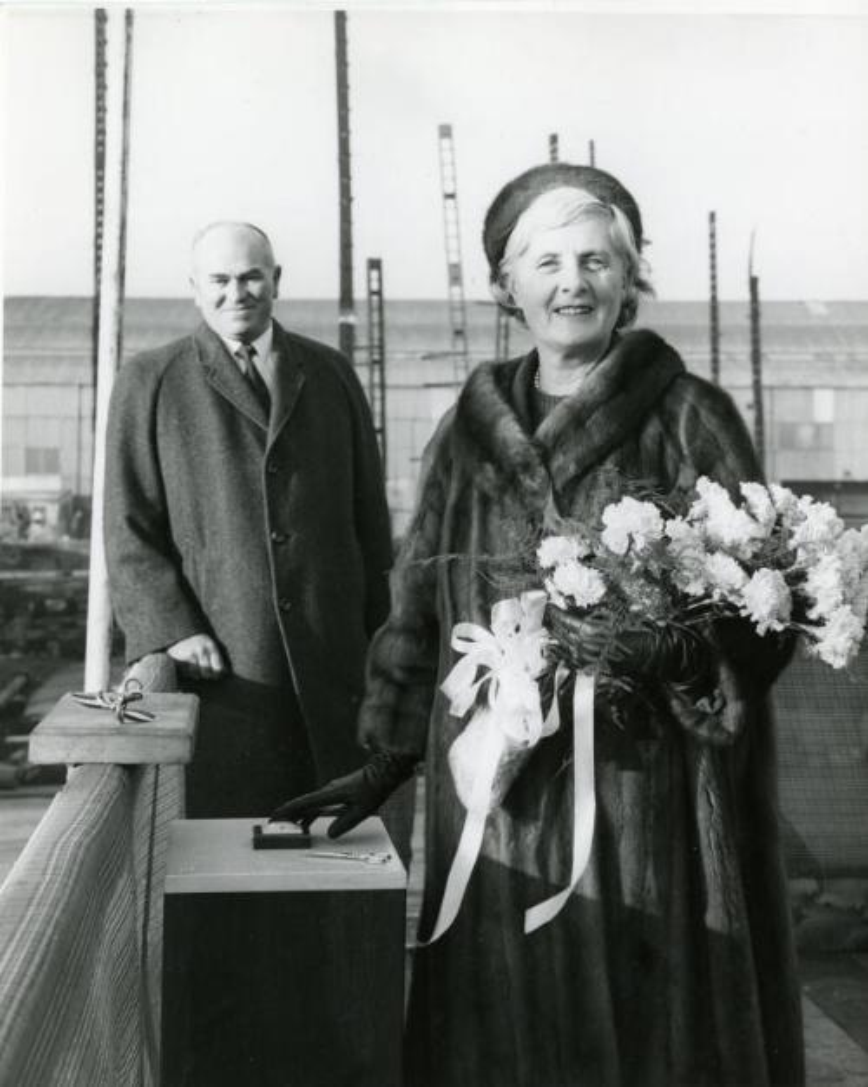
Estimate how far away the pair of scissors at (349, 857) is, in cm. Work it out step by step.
Edges: (307, 855), (392, 857)
Physical size parallel to the image plane ≈ 12.8 cm
Apparent size = sqrt((392 - 307)^2 + (857 - 855)^2) = 85 px
Focal length ≈ 1420 px
Distance = focal length * physical size / apparent size = 1420 * 12.8 / 85 = 213.8 cm
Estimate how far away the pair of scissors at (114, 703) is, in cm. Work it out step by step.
Edges: (75, 702), (141, 686)
Physical size parallel to the image plane ≈ 10.8 cm
Apparent size = sqrt((141 - 75)^2 + (702 - 686)^2) = 68 px
Distance = focal length * physical size / apparent size = 1420 * 10.8 / 68 = 225.5 cm
